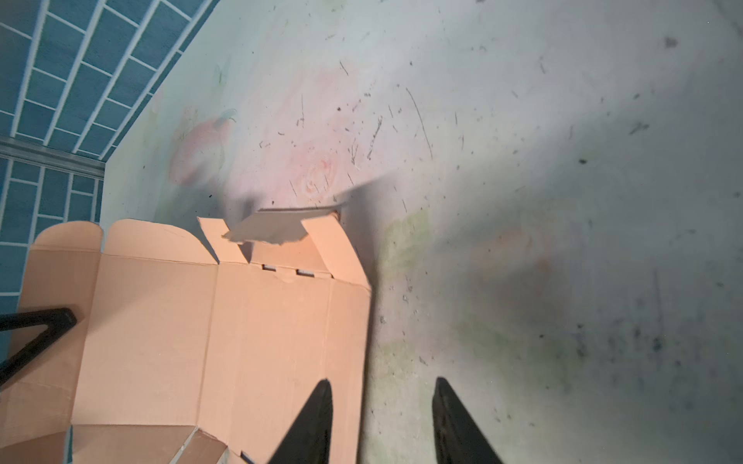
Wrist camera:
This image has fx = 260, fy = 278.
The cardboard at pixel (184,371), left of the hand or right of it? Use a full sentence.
The cardboard at pixel (184,371) lies to the gripper's left.

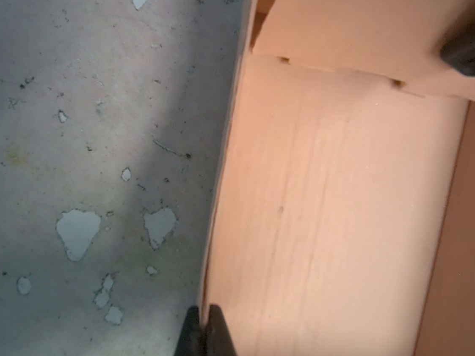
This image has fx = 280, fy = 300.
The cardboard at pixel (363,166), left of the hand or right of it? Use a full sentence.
The cardboard at pixel (363,166) lies to the gripper's right.

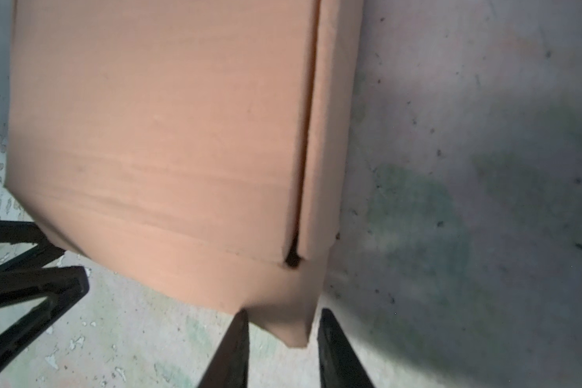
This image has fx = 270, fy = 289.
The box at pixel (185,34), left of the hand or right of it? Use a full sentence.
The box at pixel (185,34) lies to the gripper's left.

